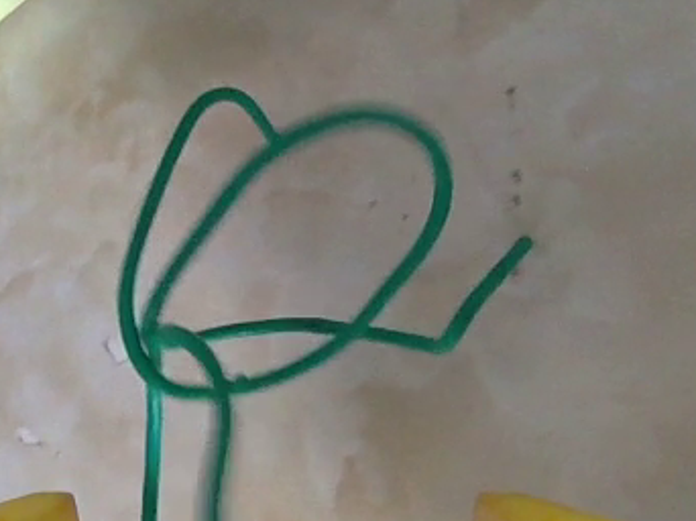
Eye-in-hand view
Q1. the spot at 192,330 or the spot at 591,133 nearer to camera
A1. The spot at 591,133

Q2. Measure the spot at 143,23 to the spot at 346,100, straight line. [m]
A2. 0.066 metres

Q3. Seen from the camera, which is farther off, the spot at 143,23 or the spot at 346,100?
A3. The spot at 143,23

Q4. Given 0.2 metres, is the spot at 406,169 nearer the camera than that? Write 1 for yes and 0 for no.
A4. 1

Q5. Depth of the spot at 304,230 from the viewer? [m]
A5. 0.186 metres

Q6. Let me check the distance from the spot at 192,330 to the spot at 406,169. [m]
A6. 0.072 metres

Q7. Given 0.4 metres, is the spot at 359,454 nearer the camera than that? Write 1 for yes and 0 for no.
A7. 1

